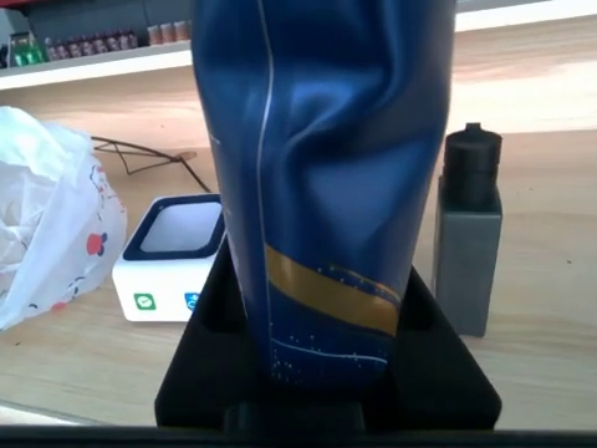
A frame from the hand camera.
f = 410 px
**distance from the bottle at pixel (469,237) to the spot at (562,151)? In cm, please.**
approximately 35.7 cm

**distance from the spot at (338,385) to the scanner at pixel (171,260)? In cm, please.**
approximately 26.2 cm

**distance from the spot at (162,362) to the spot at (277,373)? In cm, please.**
approximately 27.4 cm

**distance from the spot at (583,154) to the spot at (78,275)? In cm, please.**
approximately 56.6 cm

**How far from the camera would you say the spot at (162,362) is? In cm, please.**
approximately 30.8 cm

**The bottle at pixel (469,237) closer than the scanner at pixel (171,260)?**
yes

